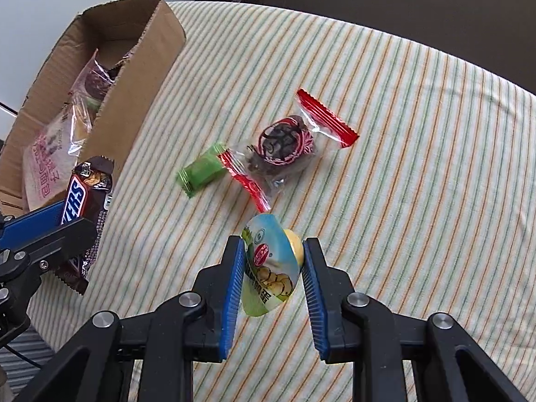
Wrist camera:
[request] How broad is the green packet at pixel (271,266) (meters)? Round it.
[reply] 0.02 meters
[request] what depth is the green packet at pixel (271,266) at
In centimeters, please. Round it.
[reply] 10 centimeters
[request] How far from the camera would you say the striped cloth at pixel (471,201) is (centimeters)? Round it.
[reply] 15 centimeters
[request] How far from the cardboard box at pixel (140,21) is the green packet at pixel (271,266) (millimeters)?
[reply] 292 millimeters
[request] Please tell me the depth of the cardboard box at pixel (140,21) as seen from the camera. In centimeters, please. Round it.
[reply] 26 centimeters
